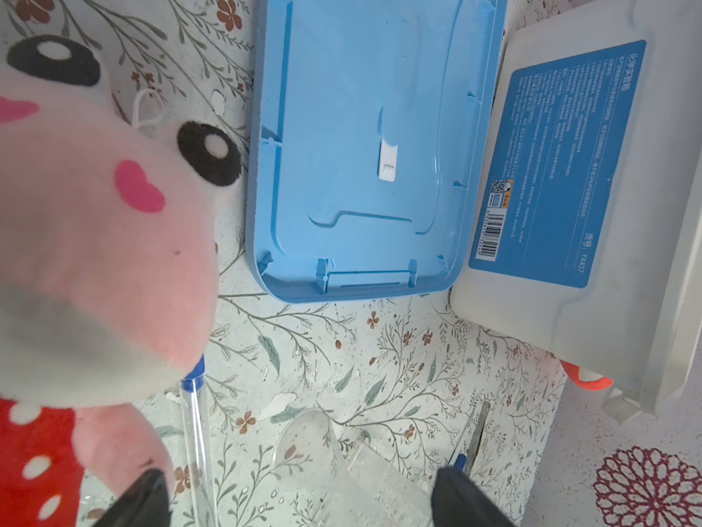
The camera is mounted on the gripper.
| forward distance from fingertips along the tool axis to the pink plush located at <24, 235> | 2.8 cm |
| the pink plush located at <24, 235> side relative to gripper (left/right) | left |
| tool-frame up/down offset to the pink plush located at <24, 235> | up by 5.4 cm |
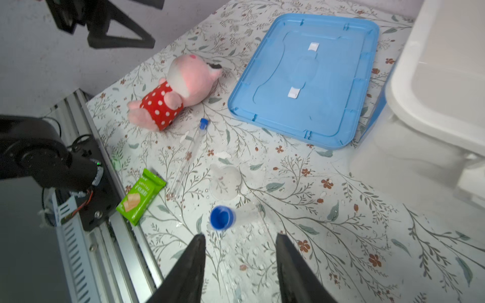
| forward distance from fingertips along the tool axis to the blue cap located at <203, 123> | 27.3 cm |
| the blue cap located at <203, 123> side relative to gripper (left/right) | left |
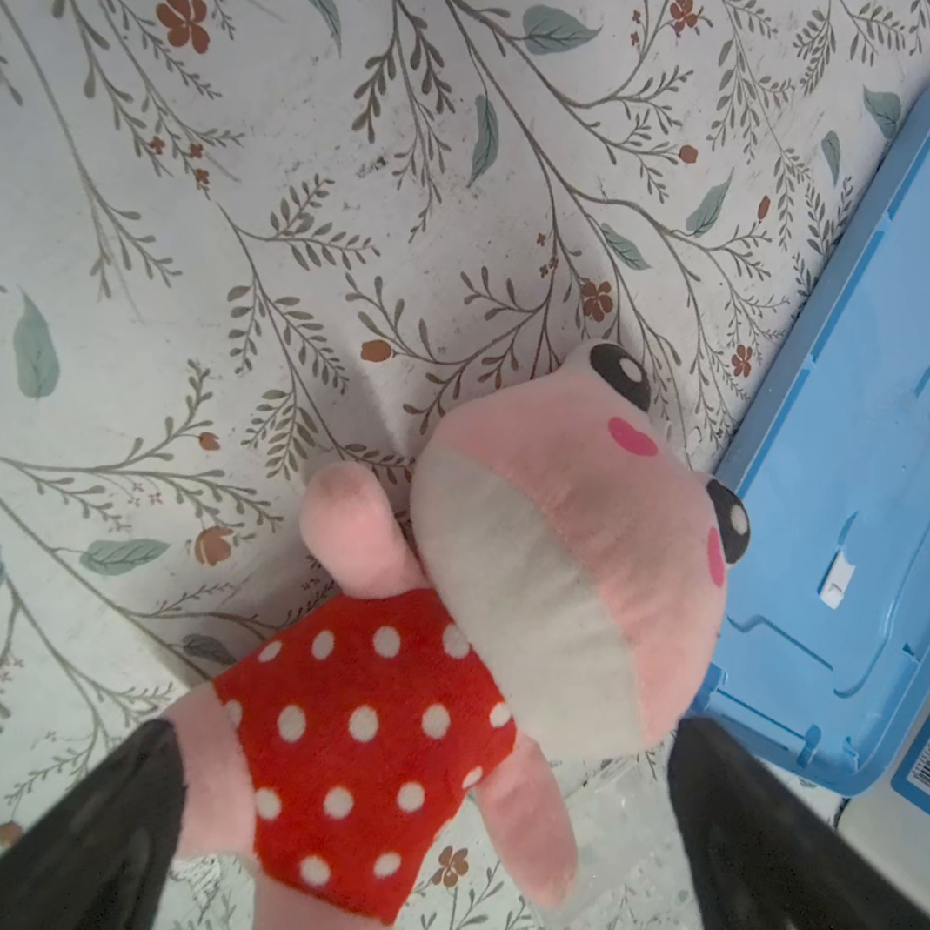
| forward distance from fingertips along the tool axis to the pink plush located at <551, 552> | 6.1 cm |
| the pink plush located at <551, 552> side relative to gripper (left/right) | right |
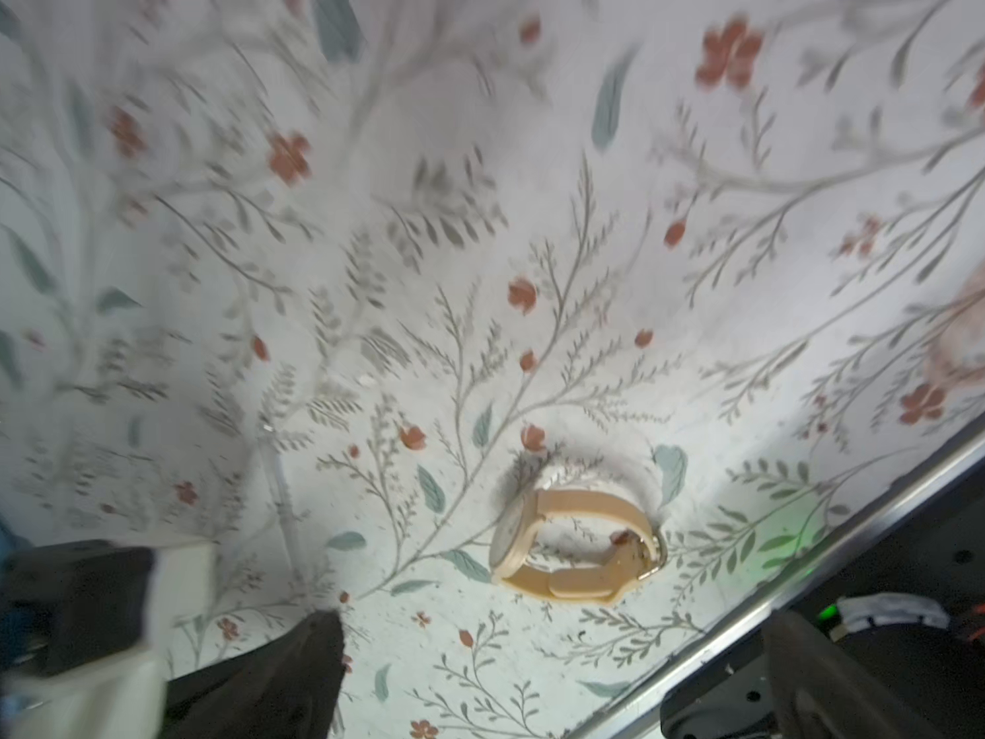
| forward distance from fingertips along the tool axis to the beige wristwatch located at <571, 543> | 9.0 cm |
